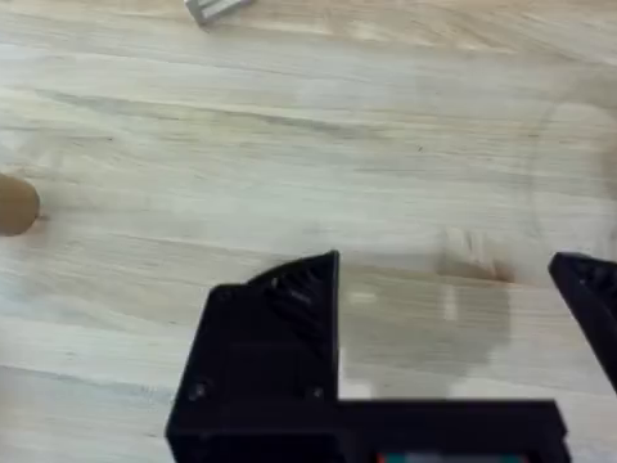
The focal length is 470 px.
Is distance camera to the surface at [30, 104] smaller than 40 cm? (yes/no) No
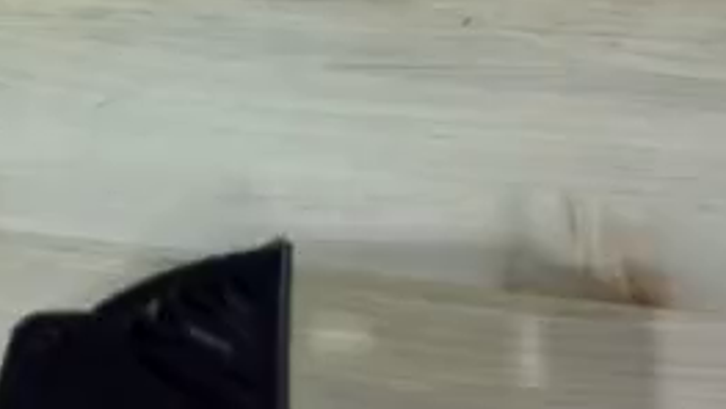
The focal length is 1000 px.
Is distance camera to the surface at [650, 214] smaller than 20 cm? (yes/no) No
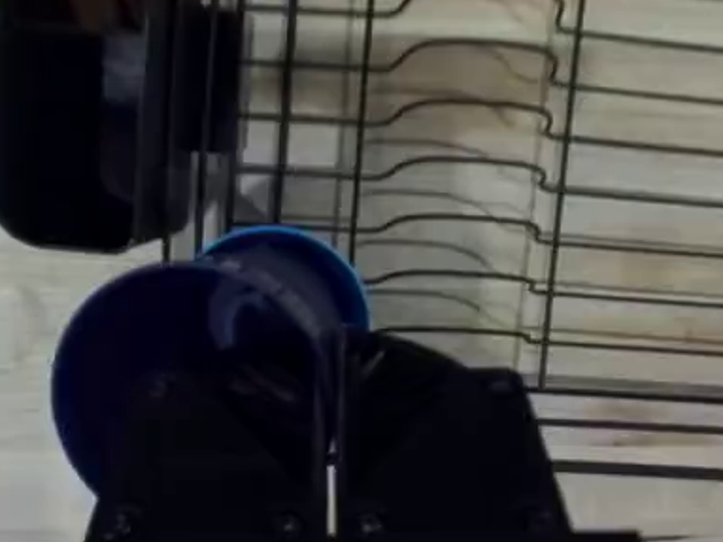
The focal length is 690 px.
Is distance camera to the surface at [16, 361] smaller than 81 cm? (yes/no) Yes
